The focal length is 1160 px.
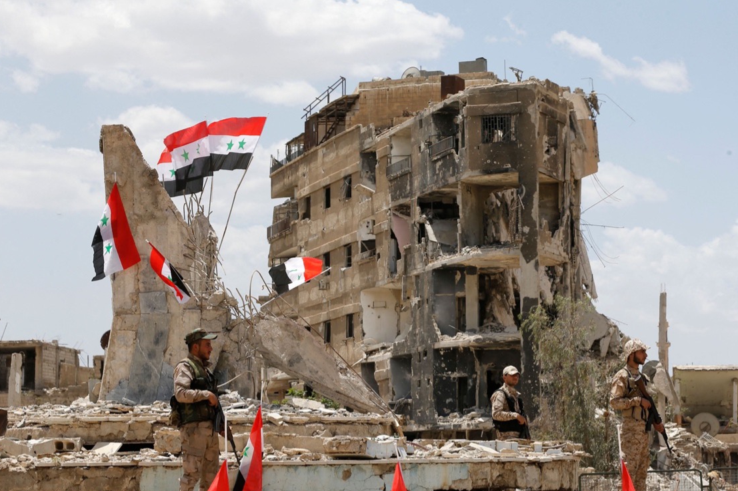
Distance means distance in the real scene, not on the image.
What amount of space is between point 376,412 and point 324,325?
30.7 metres

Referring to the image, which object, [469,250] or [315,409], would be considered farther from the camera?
[469,250]

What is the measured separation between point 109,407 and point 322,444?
13.4ft

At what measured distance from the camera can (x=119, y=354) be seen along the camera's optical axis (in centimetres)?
1832

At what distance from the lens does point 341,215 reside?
159 feet

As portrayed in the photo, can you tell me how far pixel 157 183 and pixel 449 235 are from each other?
23.2 meters

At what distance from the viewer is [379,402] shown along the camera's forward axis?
19868mm

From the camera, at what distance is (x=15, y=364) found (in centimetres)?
4323

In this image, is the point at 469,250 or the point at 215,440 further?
the point at 469,250

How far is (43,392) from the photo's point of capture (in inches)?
1813

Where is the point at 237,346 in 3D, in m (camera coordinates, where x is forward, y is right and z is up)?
(18.63, -2.11, -1.61)

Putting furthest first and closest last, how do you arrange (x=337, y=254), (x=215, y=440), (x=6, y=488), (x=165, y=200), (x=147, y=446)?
1. (x=337, y=254)
2. (x=165, y=200)
3. (x=147, y=446)
4. (x=6, y=488)
5. (x=215, y=440)

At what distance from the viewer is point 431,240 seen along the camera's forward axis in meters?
40.2

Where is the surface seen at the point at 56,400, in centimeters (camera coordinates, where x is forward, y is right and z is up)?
(4314, -1157, -573)

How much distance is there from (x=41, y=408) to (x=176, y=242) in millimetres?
3258

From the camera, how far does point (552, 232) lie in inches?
1550

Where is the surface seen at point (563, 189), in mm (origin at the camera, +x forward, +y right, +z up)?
(39624, 6673, 1921)

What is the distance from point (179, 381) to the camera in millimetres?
10264

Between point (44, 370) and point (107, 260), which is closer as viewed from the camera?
point (107, 260)

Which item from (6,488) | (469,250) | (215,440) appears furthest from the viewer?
(469,250)

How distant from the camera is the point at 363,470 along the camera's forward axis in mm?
12859

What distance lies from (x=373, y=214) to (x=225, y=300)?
27.3m

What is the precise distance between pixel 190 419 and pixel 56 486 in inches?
124
